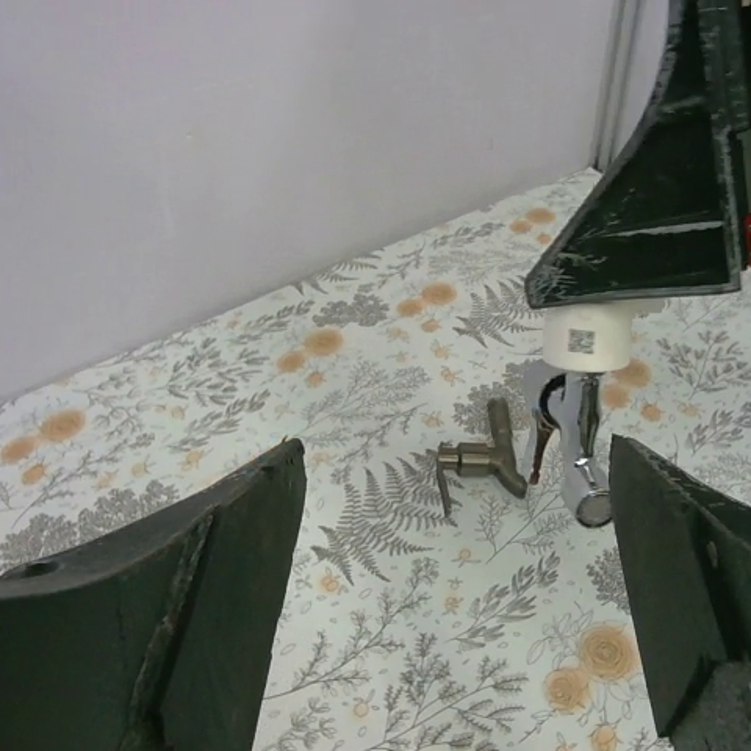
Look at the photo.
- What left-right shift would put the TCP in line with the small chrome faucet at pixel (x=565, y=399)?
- right: 0.048 metres
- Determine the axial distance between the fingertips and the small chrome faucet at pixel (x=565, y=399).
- 0.091 metres
